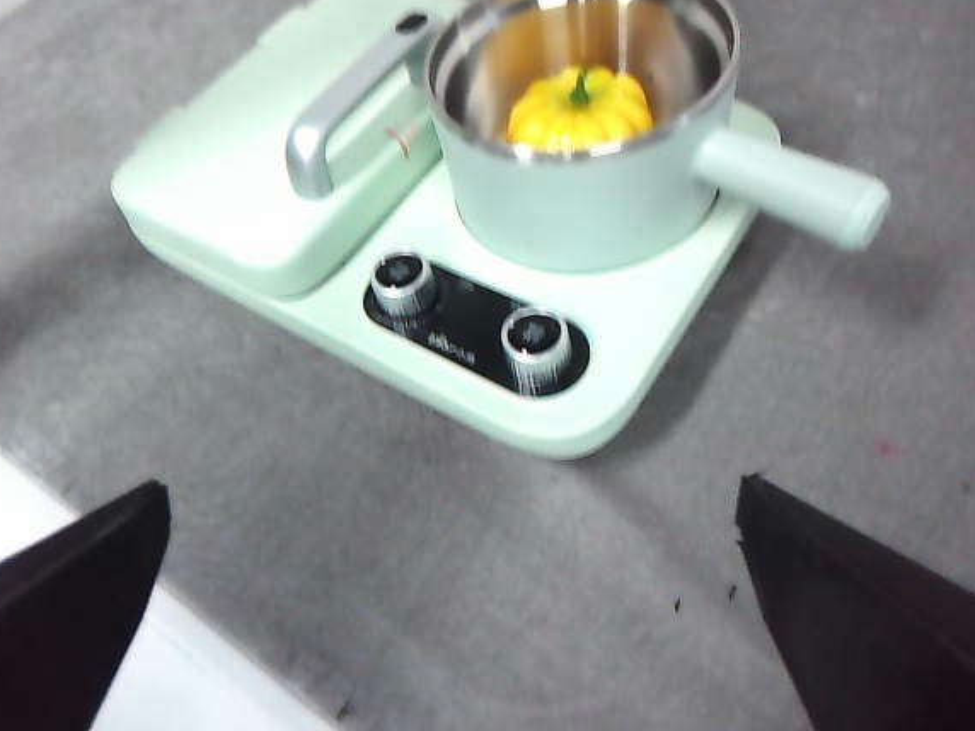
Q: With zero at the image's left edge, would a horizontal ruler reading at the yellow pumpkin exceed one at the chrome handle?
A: Yes.
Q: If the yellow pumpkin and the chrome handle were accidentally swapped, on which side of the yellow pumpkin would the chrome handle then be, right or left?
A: Right.
